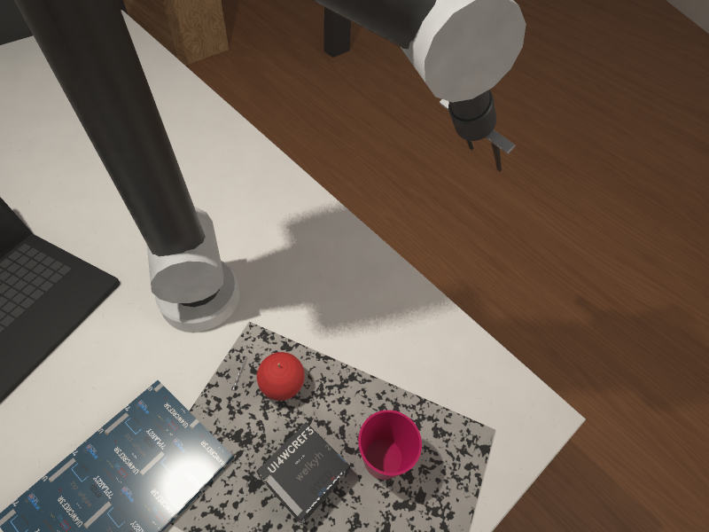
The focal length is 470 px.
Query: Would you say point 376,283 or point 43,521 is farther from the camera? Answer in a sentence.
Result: Point 376,283 is the more distant one.
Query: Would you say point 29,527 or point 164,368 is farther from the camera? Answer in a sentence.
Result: Point 164,368 is the more distant one.
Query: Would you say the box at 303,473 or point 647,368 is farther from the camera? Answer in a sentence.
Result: Point 647,368 is the more distant one.
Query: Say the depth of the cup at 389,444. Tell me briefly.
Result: Close to 0.674m.
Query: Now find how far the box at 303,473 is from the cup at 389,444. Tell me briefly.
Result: About 0.132m apart.
